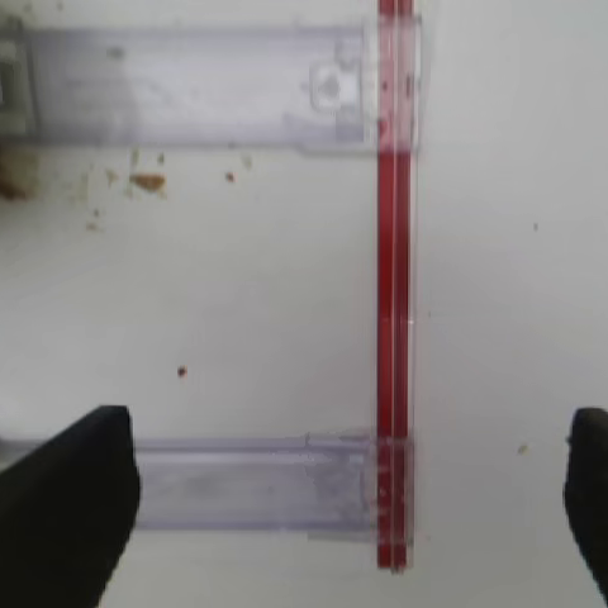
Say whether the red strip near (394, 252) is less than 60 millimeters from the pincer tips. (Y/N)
N
